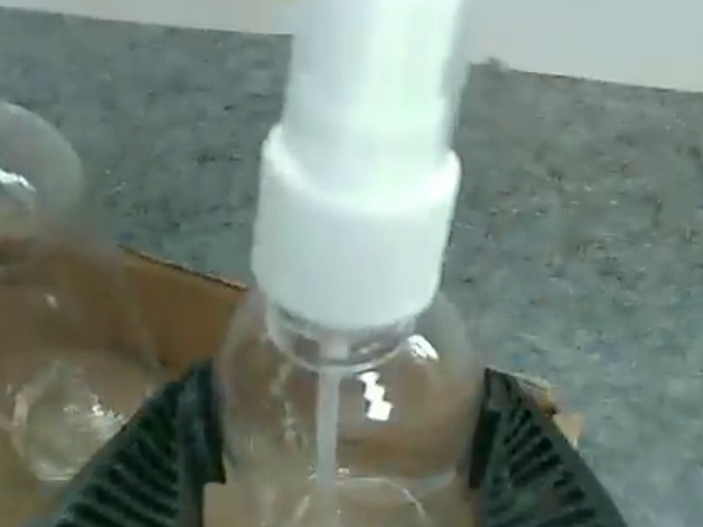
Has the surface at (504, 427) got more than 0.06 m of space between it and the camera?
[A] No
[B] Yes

[B] Yes

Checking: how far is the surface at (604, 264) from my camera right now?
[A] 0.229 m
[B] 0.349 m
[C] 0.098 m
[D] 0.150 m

[A] 0.229 m

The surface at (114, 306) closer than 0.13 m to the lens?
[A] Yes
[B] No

[B] No

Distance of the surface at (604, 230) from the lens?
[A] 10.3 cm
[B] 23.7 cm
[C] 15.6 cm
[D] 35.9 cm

[B] 23.7 cm

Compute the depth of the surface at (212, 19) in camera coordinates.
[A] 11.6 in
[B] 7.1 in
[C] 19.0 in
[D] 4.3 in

[A] 11.6 in

